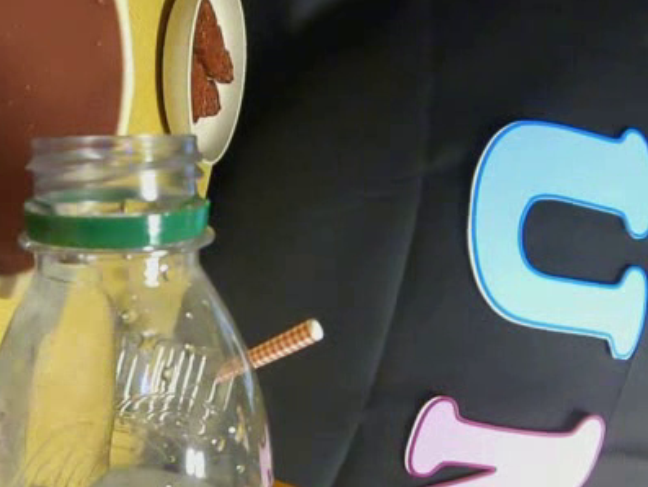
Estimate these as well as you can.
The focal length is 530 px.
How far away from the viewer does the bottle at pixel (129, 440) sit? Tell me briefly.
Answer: 8.0 cm.
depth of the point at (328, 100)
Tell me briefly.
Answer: Close to 68.6 cm.
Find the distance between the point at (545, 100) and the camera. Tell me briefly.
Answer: 67.9 cm from the camera.
